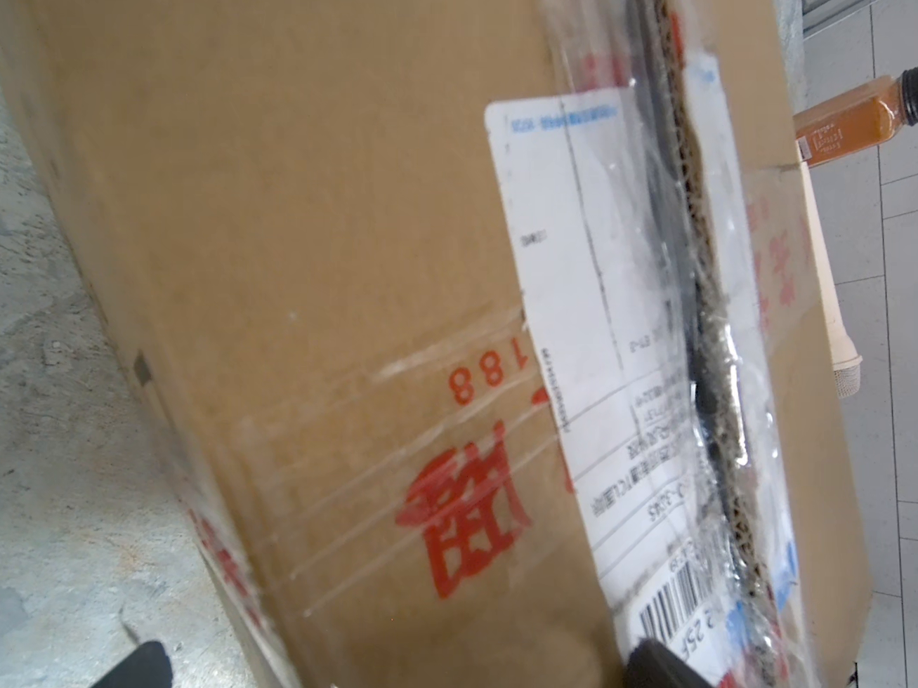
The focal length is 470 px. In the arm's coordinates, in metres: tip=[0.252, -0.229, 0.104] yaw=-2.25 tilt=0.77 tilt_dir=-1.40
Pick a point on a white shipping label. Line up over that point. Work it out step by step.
White shipping label: at (567, 147)
Where the gripper would land: (391, 668)
Gap right in the picture ≈ 0.022 m
Gap up in the picture ≈ 0.095 m
Picture right, in the arm's axes = (cos(yaw), sin(yaw)) = (cos(-2.25), sin(-2.25)) = (-0.628, -0.778)
Picture up, in the arm's axes = (-sin(yaw), cos(yaw)) = (0.778, -0.628)
Move = gap right × picture right + gap up × picture up = 0.022 × (-0.628, -0.778) + 0.095 × (0.778, -0.628) = (0.060, -0.077) m
New position = tip + move = (0.252, -0.229) + (0.060, -0.077) = (0.312, -0.306) m
Distance to move = √(0.060² + (-0.077)²) = 0.098 m
Lined up before moving (within 0.02 m)? 0.098 ≥ 0.02, so no
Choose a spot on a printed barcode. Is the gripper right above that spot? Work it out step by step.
Printed barcode: at (669, 609)
Where the gripper would land: (391, 668)
Gap right in the picture ≈ 0.054 m
Gap up in the picture ≈ 0.008 m
Picture right, in the arm's axes = (cos(yaw), sin(yaw)) = (cos(-2.25), sin(-2.25)) = (-0.628, -0.778)
Picture up, in the arm's axes = (-sin(yaw), cos(yaw)) = (0.778, -0.628)
Move = gap right × picture right + gap up × picture up = 0.054 × (-0.628, -0.778) + 0.008 × (0.778, -0.628) = (-0.028, -0.047) m
New position = tip + move = (0.252, -0.229) + (-0.028, -0.047) = (0.224, -0.276) m
Distance to move = √((-0.028)² + (-0.047)²) = 0.055 m
Lined up (within 0.02 m)? 0.055 ≥ 0.02, so no
